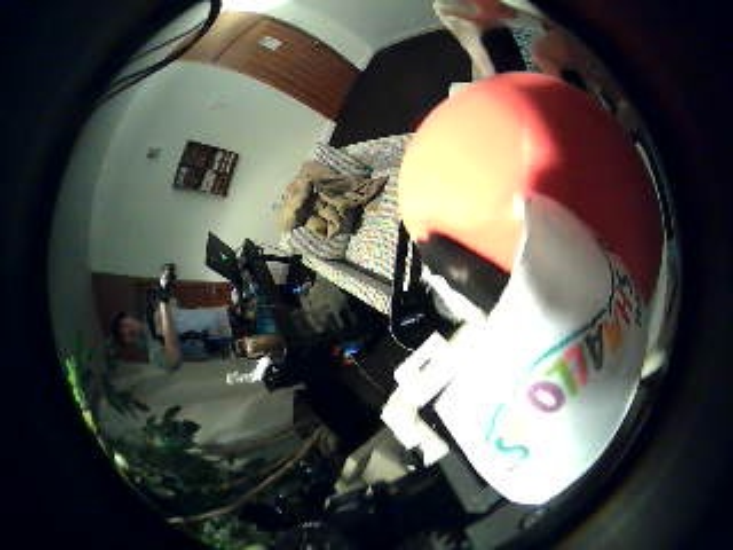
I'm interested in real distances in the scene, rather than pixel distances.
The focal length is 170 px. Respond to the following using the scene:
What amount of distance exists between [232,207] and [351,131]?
179.0 cm

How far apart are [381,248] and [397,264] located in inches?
24.67

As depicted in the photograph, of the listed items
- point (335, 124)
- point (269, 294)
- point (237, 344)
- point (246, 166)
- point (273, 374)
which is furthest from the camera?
point (335, 124)

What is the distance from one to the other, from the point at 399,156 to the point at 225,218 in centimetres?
203.6

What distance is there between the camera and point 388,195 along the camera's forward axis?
0.900 m

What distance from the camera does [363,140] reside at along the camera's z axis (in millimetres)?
1737

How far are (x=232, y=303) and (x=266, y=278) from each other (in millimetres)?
442

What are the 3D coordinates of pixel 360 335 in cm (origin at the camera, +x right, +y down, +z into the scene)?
(-0.9, 37.9, 96.5)

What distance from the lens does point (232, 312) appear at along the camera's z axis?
1015 millimetres

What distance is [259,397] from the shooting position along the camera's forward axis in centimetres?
153.6

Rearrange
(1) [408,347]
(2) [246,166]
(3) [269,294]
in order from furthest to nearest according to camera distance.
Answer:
(2) [246,166]
(3) [269,294]
(1) [408,347]

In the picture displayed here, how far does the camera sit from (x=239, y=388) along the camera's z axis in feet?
5.073

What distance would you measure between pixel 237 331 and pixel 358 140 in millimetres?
2287

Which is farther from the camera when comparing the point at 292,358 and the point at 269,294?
the point at 269,294

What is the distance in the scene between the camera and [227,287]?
1.845 m

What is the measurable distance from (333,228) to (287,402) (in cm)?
205.6

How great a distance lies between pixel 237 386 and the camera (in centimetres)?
156.3

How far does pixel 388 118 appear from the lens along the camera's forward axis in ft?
4.975

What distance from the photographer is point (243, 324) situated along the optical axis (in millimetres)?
960

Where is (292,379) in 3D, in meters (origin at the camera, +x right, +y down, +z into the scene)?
(-0.381, 0.591, 0.800)

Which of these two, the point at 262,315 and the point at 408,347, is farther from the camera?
the point at 262,315

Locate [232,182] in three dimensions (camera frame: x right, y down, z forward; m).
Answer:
(-1.529, -1.042, 1.581)

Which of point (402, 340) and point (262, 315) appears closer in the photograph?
point (402, 340)
